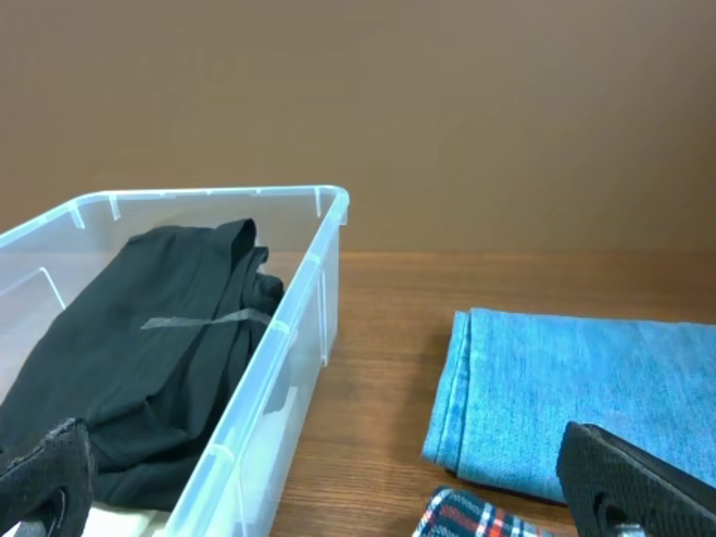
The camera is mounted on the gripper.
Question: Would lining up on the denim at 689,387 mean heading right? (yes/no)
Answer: Yes

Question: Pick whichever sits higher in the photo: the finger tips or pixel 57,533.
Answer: The finger tips

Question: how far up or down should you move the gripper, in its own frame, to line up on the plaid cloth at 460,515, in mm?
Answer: 141 down

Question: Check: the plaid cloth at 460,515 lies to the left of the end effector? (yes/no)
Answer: No

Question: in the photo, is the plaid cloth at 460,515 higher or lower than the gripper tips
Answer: Lower

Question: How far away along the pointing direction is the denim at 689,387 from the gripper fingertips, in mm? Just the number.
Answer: 172

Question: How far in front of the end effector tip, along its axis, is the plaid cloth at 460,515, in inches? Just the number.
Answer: 3.7

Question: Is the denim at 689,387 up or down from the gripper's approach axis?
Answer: down

